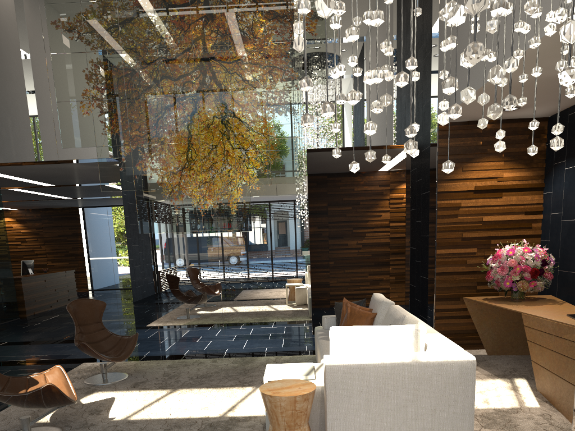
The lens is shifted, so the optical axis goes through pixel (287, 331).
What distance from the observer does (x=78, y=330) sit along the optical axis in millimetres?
5519

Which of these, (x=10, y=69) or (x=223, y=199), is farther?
(x=10, y=69)

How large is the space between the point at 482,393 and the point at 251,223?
14.1ft

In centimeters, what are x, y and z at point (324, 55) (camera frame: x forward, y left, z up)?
(689, -53, 393)

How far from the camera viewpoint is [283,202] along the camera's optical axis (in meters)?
7.30

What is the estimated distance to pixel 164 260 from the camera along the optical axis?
24.6 ft

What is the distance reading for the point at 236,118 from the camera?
621cm

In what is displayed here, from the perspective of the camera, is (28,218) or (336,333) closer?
(336,333)

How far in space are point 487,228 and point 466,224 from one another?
0.26 m

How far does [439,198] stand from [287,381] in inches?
144

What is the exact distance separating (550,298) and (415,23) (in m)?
4.48

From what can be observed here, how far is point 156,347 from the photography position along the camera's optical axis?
721 cm

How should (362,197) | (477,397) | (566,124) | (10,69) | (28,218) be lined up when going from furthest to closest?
(28,218) → (362,197) → (10,69) → (566,124) → (477,397)

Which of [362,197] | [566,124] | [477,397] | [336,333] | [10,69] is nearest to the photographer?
[336,333]

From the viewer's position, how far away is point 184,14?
19.7ft

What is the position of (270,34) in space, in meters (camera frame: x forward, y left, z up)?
(6.01, 0.21, 3.69)

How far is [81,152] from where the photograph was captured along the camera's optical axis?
7.21 meters

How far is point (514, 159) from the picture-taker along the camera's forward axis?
5.80 meters

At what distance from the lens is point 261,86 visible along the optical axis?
6134mm

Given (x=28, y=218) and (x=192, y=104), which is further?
(x=28, y=218)

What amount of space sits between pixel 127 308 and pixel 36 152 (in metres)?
4.98

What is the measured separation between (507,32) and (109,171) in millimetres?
4815

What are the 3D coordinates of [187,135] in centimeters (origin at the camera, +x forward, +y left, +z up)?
(626, 130, 254)
